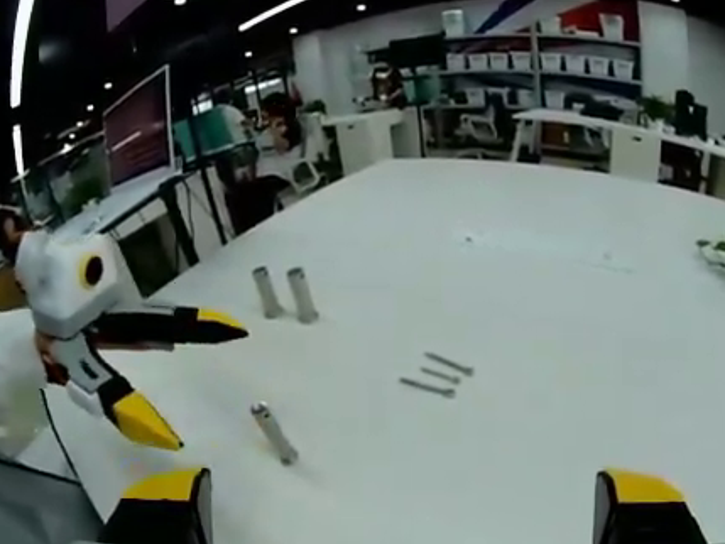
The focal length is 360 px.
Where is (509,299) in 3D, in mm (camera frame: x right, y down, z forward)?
(171, 30, 395)

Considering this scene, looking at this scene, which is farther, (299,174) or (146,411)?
(299,174)

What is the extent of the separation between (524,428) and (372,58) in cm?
607.4

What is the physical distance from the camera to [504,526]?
17.5 cm

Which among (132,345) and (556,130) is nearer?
(132,345)

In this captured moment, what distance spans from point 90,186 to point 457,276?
10.687ft

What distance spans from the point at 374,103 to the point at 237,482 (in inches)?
193.33

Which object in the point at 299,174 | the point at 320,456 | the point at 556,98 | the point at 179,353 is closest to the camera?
the point at 320,456

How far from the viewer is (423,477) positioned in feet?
0.732

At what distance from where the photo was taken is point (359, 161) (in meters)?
3.512

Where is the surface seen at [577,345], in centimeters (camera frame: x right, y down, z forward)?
(21.2, 6.8, 30.6)

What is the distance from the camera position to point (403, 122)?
385.5cm

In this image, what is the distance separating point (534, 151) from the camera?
13.537 feet

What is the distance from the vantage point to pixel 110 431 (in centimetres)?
30.3

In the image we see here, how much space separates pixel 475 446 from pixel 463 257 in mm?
311

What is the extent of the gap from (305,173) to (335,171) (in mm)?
1113

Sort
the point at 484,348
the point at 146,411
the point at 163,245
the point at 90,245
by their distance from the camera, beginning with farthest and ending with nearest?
the point at 163,245 → the point at 484,348 → the point at 90,245 → the point at 146,411

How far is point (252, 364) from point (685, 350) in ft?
1.554

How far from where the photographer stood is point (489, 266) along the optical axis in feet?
1.535

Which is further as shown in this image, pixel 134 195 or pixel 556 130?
pixel 556 130

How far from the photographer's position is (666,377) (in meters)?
0.240

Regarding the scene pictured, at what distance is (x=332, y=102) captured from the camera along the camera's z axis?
18.214ft

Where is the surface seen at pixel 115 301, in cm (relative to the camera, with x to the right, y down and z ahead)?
(-20.8, 1.7, 25.1)
